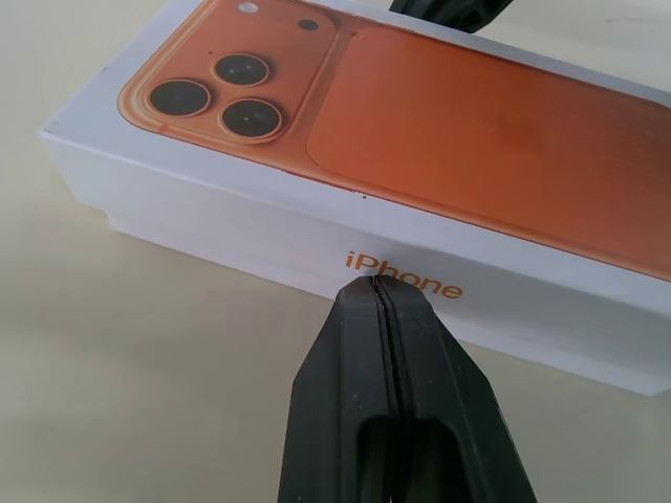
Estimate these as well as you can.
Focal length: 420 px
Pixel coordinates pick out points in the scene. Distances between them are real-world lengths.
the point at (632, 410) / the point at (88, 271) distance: 15.7 centimeters.
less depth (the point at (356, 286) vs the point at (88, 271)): The point at (356, 286).
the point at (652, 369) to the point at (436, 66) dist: 10.2 centimeters.
